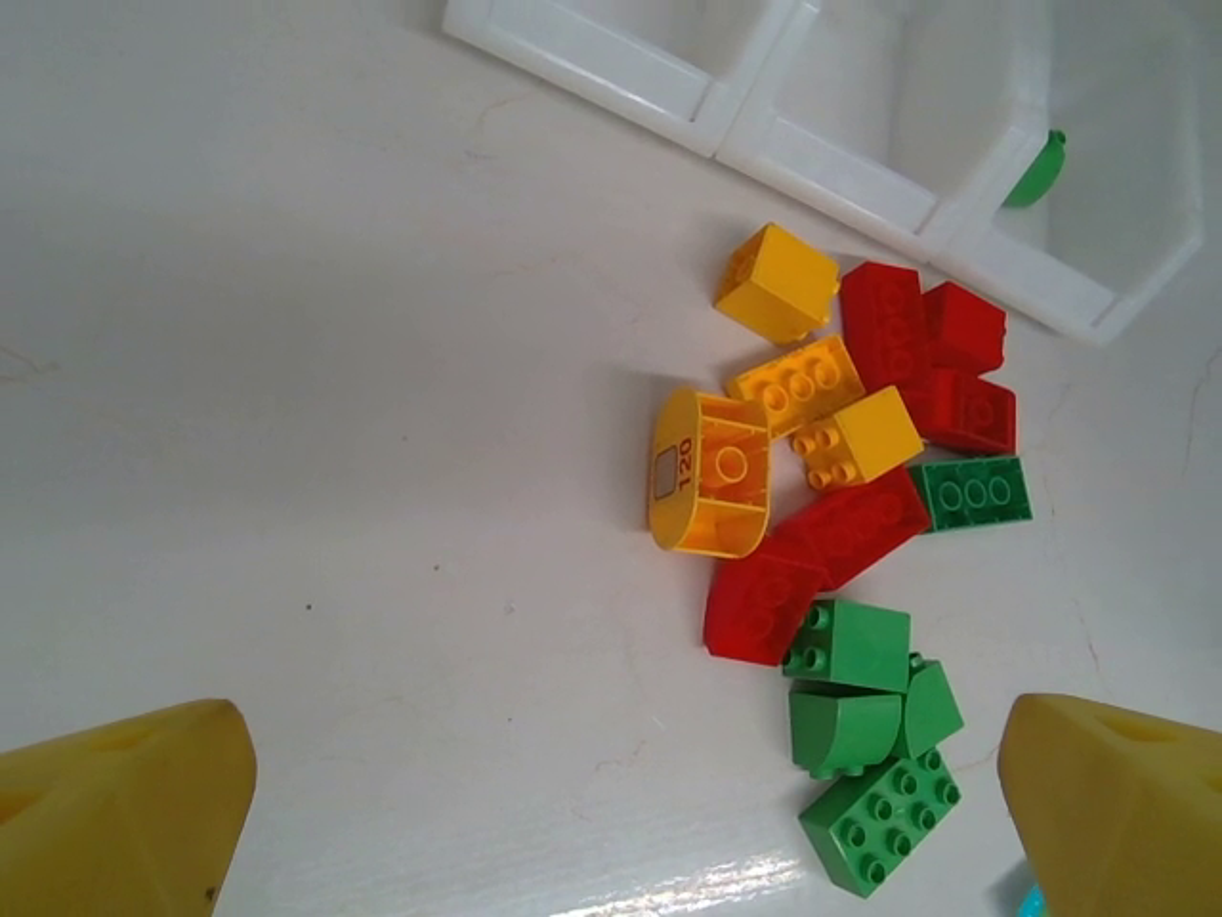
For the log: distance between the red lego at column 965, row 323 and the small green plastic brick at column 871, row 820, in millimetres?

224 mm.

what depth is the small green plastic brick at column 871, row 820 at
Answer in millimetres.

293 mm.

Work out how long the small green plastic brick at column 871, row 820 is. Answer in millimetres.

65 mm.

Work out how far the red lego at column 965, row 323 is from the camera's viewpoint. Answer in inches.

13.9 in.

